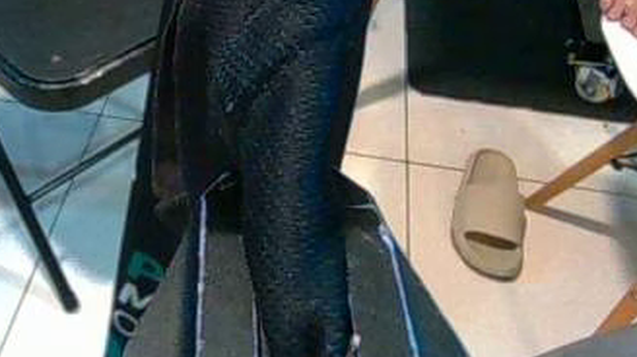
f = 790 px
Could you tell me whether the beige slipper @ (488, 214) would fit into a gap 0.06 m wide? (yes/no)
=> No.
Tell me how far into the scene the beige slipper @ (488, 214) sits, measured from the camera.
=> 121.9 cm.
